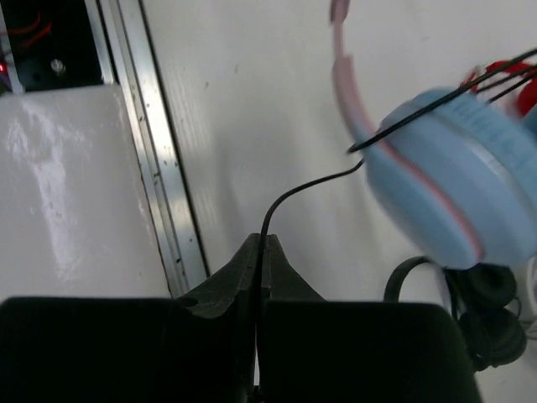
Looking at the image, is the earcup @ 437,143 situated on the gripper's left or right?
right
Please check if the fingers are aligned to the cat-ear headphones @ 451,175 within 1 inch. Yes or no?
no
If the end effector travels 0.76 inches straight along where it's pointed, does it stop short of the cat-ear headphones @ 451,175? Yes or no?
no
